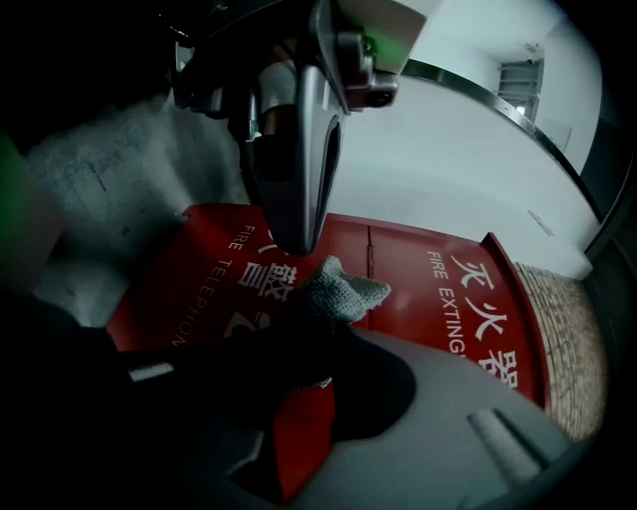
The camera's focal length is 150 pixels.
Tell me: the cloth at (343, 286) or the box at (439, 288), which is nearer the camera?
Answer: the cloth
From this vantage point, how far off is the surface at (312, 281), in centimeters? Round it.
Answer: 10 centimeters
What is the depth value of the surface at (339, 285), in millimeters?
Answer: 99 millimeters
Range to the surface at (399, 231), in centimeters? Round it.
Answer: 19 centimeters
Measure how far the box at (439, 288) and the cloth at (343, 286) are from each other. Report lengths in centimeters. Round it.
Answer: 11 centimeters
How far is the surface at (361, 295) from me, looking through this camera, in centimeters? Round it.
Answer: 10 centimeters
